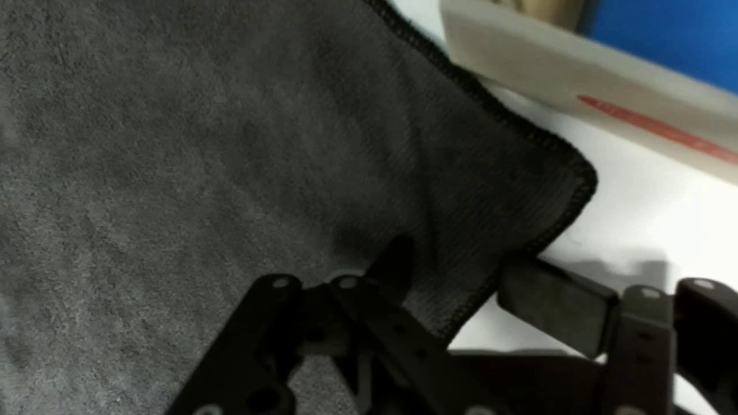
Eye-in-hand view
**Question:** the depth at the spot at (32, 346) in m? A rough figure will do.
**Answer:** 0.21 m.

**Question:** Checking: how far is the spot at (435, 26) from my camera right now in m? A rough figure will do.
**Answer:** 0.16 m.

**Question:** Is the spot at (618, 176) nearer than 0.35 m to the camera or not?
**Answer:** Yes.

**Question:** What's farther from the viewpoint: the spot at (326, 37) or the spot at (176, 324)?
**Answer:** The spot at (176, 324).

**Question:** Say the depth of the spot at (361, 106). Measure in m. A rough figure will do.
**Answer:** 0.16 m.

